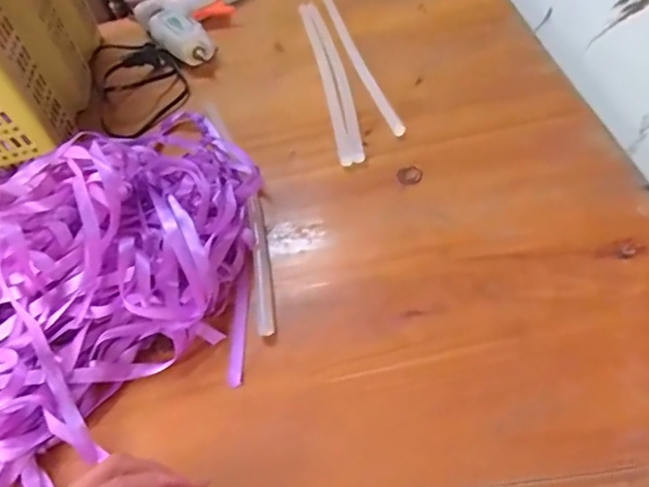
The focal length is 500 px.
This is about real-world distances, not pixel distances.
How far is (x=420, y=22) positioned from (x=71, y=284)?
0.49 metres

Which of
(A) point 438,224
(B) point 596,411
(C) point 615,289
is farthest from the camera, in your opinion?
(A) point 438,224

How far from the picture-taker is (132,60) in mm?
617

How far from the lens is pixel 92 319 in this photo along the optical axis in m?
0.36

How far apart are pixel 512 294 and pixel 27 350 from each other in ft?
1.14

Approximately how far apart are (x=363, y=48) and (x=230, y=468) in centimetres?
47.9

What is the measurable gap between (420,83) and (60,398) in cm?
43.3

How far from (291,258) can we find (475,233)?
14.6 cm

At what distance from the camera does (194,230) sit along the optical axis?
0.39m

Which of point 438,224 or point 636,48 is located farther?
point 636,48

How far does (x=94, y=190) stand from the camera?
1.262ft

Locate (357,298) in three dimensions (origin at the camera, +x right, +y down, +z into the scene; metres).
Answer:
(0.024, 0.041, 0.371)

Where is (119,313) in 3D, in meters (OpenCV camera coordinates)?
(-0.149, 0.051, 0.365)

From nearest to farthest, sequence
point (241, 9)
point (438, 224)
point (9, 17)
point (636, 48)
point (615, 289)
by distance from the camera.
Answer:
point (615, 289) → point (438, 224) → point (9, 17) → point (636, 48) → point (241, 9)

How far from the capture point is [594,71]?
21.56 inches

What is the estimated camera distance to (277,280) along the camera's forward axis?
15.44 inches

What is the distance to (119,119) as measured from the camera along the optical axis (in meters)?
0.60

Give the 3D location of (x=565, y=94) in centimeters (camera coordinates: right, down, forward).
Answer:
(22.9, -14.1, 47.3)

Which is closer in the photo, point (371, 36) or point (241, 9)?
point (371, 36)

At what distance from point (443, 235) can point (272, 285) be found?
0.457ft

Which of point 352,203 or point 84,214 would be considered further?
point 352,203

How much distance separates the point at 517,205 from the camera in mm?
402

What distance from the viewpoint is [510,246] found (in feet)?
1.24
